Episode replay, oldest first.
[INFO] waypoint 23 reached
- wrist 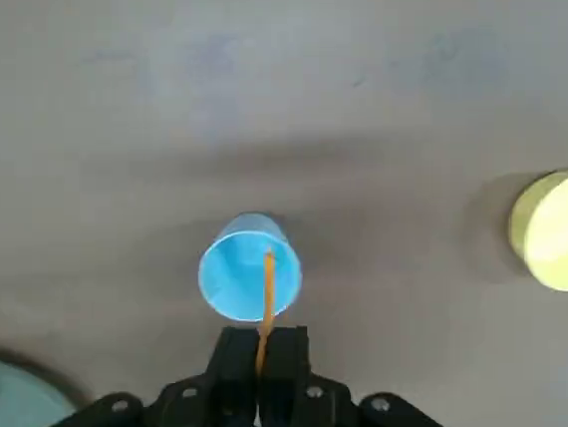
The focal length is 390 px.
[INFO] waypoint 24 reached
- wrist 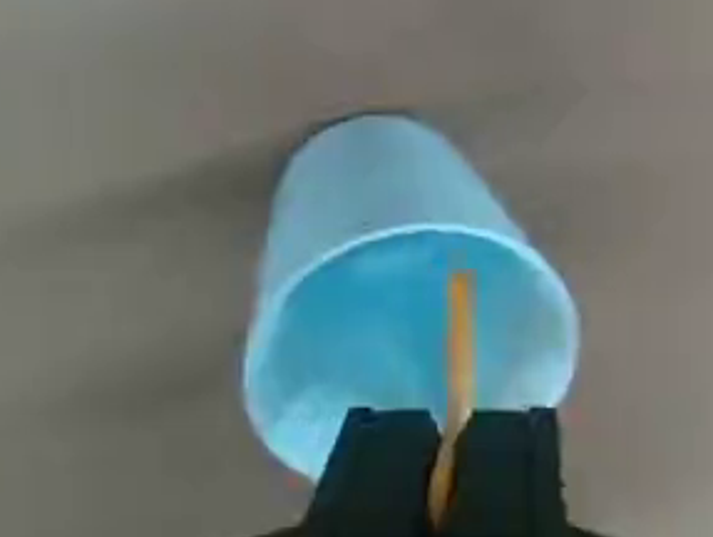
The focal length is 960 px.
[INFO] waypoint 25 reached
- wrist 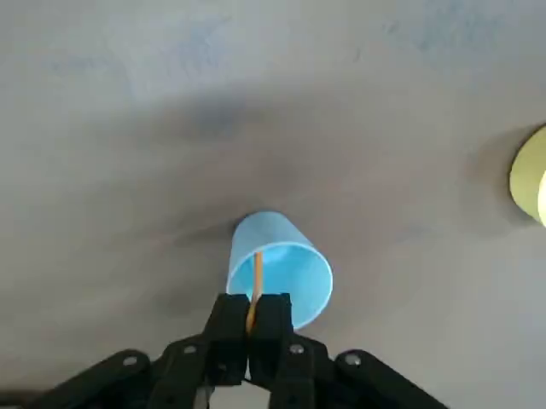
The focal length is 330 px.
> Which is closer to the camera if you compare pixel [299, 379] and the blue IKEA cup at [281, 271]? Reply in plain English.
Of pixel [299, 379] and the blue IKEA cup at [281, 271], the lower depth value goes to pixel [299, 379].
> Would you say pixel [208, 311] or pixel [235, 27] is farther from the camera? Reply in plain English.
Given pixel [208, 311] and pixel [235, 27], the farther one from the lens is pixel [208, 311].
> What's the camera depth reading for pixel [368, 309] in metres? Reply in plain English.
The picture puts pixel [368, 309] at a depth of 0.363 metres.
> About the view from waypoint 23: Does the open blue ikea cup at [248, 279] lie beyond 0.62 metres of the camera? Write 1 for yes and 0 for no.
0
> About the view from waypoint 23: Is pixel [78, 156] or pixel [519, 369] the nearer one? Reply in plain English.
From the camera's viewpoint, the closer of pixel [78, 156] and pixel [519, 369] is pixel [78, 156].
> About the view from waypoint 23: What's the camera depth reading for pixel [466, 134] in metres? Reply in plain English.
The z-distance from the camera to pixel [466, 134] is 0.356 metres.
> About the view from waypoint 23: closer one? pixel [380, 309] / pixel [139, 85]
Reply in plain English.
Checking pixel [380, 309] against pixel [139, 85], the one with less depth is pixel [139, 85].
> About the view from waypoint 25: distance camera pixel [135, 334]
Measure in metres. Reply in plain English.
The picture puts pixel [135, 334] at a depth of 0.319 metres.
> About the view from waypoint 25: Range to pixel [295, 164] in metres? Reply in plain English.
The distance between the camera and pixel [295, 164] comes out to 0.287 metres.
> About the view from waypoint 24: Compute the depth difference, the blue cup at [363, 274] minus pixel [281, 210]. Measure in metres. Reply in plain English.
How much farther the blue cup at [363, 274] is than pixel [281, 210] from the camera: 0.042 metres.
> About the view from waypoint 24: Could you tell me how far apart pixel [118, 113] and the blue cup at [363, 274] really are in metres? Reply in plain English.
The distance of pixel [118, 113] from the blue cup at [363, 274] is about 0.083 metres.
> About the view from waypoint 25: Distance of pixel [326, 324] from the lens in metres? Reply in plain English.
Looking through the camera, pixel [326, 324] is about 0.360 metres away.
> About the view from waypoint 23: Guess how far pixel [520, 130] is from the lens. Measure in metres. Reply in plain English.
Along the camera's viewing axis, pixel [520, 130] is 0.359 metres out.
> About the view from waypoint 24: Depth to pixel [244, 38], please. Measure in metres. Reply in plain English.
Pixel [244, 38] has a depth from the camera of 0.267 metres.
